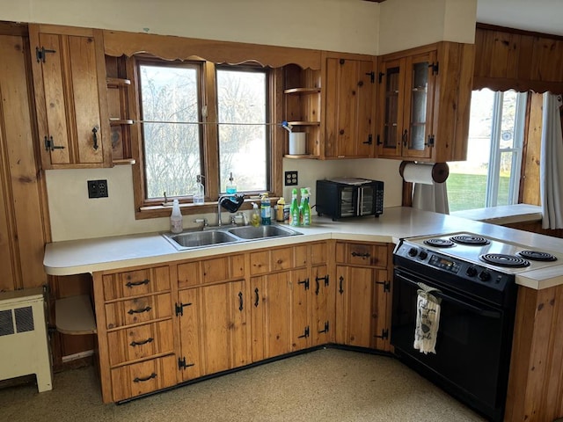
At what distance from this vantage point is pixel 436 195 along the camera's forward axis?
3811 millimetres

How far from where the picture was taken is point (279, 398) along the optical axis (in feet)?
8.11

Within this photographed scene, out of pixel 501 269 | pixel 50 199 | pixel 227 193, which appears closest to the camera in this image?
pixel 501 269

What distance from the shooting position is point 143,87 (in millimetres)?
2812

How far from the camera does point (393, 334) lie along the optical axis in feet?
9.12

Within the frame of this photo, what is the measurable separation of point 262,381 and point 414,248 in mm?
1236

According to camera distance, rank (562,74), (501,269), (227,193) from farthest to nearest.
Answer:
(562,74) > (227,193) > (501,269)

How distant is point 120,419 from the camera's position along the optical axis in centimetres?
229

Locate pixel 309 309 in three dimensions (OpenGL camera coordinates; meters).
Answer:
(0.19, -0.67, -2.89)

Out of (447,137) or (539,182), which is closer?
(447,137)

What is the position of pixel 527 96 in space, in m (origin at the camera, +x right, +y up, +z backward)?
(2.52, 1.18, -4.39)

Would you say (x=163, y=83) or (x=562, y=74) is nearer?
(x=163, y=83)

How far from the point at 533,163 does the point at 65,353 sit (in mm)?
4605

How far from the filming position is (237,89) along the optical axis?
3.10 m

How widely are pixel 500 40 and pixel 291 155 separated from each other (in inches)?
88.3

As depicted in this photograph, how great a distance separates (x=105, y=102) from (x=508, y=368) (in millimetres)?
2585

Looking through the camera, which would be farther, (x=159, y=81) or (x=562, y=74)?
(x=562, y=74)

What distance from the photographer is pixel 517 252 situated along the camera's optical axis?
2383 mm

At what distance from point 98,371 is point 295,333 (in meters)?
1.22

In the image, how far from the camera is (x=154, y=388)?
2.46 metres

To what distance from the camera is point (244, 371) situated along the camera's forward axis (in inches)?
108

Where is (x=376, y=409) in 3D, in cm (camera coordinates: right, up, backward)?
(52, -110, -237)

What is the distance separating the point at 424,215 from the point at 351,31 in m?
1.53
